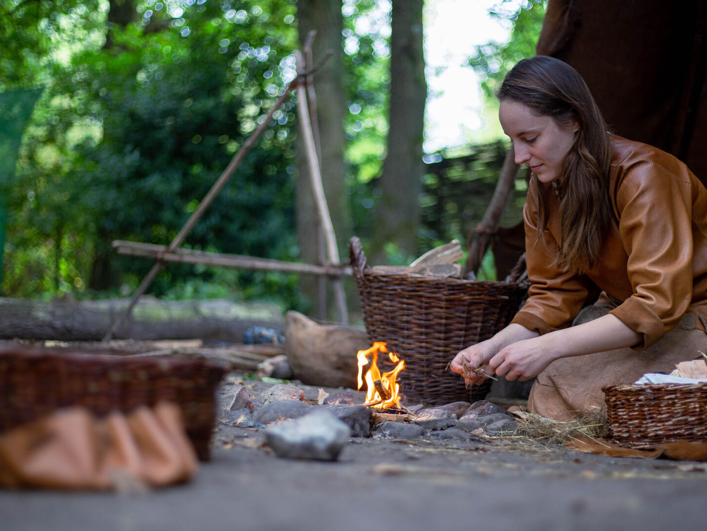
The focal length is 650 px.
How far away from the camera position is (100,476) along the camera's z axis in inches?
53.9

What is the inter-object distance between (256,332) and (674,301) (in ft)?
13.2

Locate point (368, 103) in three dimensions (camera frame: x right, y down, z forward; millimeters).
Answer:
(279, -2980, 12045)

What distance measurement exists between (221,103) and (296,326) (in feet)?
17.8

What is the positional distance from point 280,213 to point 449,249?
219 inches

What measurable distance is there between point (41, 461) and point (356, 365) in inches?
102

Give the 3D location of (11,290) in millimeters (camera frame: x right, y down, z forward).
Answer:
(-5767, 427, 11289)

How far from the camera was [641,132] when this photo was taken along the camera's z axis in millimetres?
3617

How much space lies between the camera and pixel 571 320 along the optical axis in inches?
118

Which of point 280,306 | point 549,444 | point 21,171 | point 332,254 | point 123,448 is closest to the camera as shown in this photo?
point 123,448

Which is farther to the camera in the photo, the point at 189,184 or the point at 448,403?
the point at 189,184

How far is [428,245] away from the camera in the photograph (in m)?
11.2

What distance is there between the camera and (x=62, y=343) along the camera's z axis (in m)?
5.08

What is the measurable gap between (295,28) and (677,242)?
29.2ft

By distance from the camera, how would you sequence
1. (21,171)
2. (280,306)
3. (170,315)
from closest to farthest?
1. (170,315)
2. (280,306)
3. (21,171)

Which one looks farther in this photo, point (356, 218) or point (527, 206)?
point (356, 218)

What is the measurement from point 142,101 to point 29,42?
4.54 meters

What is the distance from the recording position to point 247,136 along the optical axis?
349 inches

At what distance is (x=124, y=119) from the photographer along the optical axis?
866cm

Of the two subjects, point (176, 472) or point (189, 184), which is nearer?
point (176, 472)

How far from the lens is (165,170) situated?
28.1 ft

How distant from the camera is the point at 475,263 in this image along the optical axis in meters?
3.95

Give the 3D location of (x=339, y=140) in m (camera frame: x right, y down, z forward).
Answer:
(-0.16, -1.43, 7.52)
